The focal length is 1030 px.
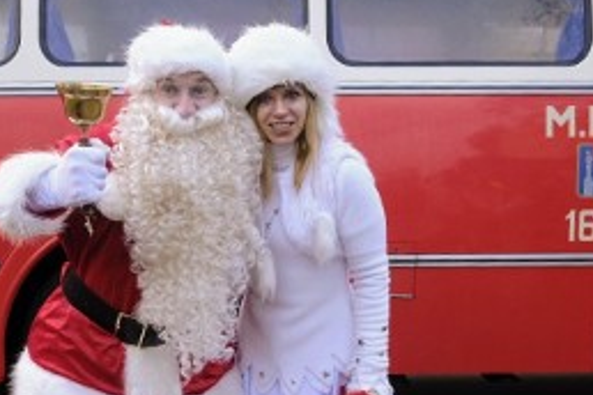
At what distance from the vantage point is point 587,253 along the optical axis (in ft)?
15.1

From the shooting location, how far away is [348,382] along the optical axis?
291cm

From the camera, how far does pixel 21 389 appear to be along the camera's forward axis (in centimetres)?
273

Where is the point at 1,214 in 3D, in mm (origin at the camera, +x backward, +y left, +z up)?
(-2532, 732, -44)

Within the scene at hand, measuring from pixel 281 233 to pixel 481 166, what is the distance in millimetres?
1970

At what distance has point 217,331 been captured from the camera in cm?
274

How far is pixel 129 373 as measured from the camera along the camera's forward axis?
8.94ft

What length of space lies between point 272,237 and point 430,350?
1965 mm

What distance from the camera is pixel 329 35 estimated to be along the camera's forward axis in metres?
4.61

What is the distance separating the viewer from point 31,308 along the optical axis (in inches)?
179

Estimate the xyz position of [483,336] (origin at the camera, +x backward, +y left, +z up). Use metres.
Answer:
(-4.62, -0.84, -0.63)

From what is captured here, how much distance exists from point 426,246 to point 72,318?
2.18 m

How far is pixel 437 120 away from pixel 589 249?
892 millimetres

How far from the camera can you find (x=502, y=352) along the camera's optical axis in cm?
464

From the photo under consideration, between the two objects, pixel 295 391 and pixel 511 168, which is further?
pixel 511 168

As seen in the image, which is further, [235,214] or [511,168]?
[511,168]

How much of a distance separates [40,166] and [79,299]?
0.39 m

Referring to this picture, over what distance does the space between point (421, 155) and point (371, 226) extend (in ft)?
5.88

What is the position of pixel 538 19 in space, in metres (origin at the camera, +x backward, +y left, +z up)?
(-4.71, -1.09, 0.79)

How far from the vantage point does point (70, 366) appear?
2.69 m

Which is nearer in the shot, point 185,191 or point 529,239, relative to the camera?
point 185,191
